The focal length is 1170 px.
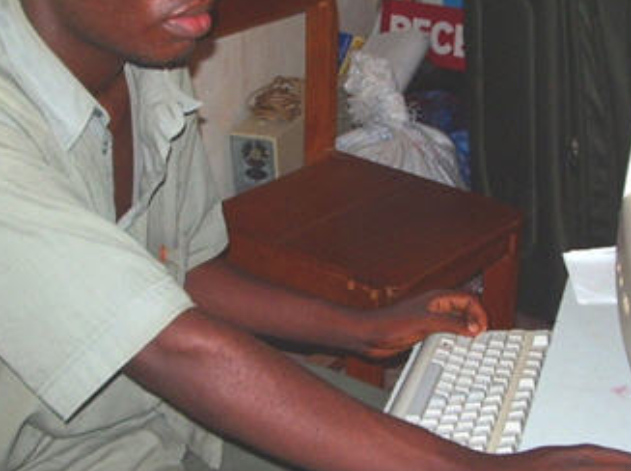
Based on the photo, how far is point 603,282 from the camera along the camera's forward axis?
136 centimetres

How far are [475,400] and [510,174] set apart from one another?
1166mm

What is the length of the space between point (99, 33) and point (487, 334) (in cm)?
55

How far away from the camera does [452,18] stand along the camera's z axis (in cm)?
318

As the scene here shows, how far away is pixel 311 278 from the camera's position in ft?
6.26

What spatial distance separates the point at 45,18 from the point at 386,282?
810mm

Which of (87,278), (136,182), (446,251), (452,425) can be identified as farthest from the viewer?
(446,251)

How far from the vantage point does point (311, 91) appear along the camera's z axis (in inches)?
88.7

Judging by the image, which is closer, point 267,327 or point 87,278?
point 87,278

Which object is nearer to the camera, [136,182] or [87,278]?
[87,278]

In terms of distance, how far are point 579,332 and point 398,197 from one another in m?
0.87

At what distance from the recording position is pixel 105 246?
0.99 meters

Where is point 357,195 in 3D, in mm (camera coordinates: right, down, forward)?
(78, -73, 2130)

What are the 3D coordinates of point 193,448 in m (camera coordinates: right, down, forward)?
(-0.15, 0.26, 1.41)

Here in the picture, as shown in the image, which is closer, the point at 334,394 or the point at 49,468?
the point at 334,394

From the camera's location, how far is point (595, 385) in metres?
1.19

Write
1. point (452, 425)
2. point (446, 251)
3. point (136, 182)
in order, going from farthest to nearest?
1. point (446, 251)
2. point (136, 182)
3. point (452, 425)

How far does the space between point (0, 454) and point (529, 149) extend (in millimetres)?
1350

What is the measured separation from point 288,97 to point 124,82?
1166 millimetres

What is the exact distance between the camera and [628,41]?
81.1 inches

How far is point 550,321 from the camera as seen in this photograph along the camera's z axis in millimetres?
2441

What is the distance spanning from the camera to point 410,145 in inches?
101

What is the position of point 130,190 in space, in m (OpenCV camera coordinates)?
(-0.22, -0.05, 1.40)
